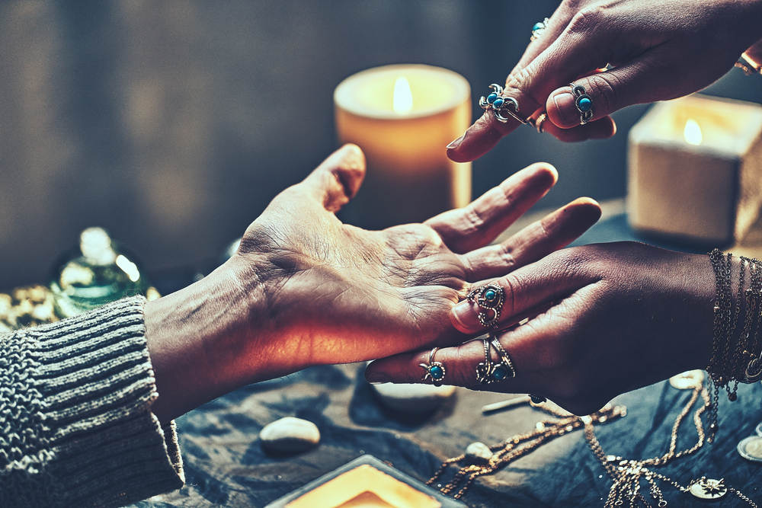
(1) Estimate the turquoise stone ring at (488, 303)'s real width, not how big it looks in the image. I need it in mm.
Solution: 19 millimetres.
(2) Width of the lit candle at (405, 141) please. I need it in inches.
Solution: 3.2 inches.
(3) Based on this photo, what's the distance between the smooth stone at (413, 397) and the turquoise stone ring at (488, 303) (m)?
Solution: 0.096 metres.
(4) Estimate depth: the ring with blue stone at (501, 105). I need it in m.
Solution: 0.656 metres.
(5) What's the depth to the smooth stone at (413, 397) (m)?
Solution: 0.717 metres.
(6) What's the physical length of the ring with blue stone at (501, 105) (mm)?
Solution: 28 millimetres.
